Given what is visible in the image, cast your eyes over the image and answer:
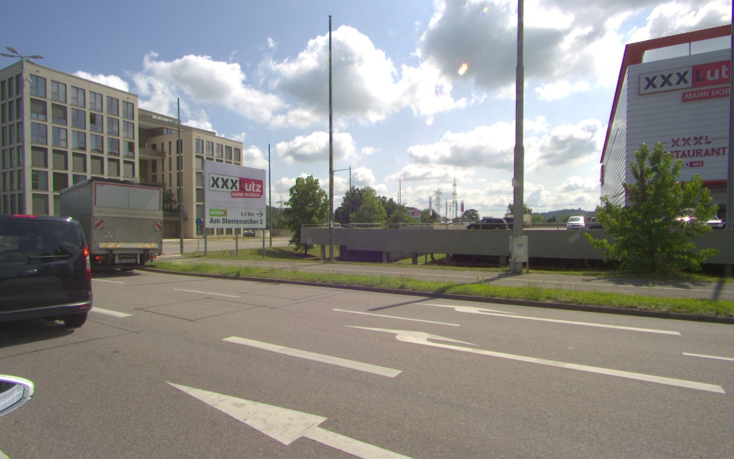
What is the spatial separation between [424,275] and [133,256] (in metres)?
12.3

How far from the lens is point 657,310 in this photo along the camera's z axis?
7.47 m

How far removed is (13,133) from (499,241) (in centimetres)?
7726

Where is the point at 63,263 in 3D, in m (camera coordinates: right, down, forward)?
(-4.71, 0.50, 5.85)

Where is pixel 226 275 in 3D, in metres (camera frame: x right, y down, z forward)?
(-5.36, 1.69, 14.41)

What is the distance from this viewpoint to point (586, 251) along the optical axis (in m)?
17.1

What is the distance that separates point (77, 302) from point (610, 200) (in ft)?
50.0

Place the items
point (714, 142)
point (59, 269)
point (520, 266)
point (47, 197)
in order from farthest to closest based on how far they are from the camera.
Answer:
point (47, 197) → point (714, 142) → point (520, 266) → point (59, 269)

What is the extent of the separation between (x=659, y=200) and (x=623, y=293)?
5382 mm

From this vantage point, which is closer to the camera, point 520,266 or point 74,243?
point 74,243

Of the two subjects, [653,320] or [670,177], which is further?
[670,177]

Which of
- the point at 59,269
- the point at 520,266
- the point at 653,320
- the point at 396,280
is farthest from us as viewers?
the point at 520,266

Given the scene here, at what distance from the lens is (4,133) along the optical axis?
61904 mm

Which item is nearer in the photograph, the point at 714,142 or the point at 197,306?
the point at 197,306

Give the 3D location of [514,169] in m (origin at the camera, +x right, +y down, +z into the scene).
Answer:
(5.13, -2.01, 13.15)

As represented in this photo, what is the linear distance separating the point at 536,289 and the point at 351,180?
49543mm

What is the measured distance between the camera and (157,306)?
830 centimetres

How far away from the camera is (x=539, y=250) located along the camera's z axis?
18043 millimetres

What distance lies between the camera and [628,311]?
7592 millimetres

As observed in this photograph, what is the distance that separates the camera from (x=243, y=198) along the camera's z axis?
26743 mm

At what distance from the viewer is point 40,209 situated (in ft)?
195

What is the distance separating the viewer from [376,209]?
51.6m

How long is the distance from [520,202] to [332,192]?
867 centimetres
